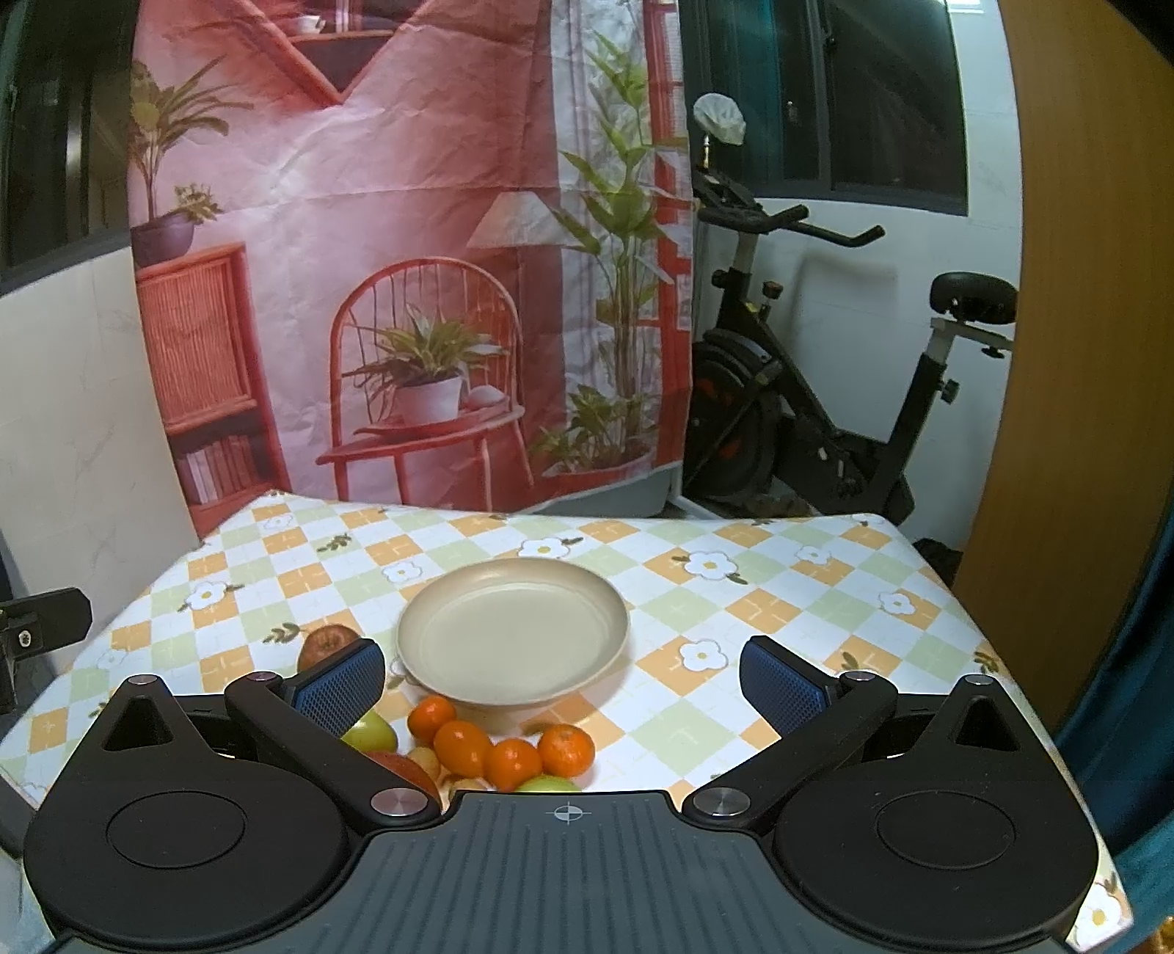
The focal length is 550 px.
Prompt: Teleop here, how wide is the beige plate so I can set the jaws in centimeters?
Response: 19.4 centimeters

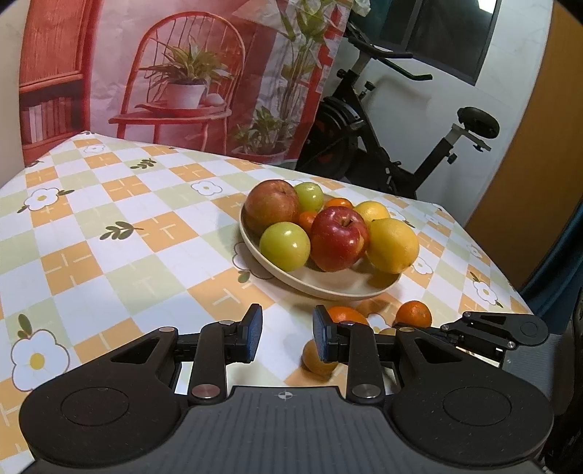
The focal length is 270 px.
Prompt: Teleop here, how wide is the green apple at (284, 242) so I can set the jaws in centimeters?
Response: 4.7 centimeters

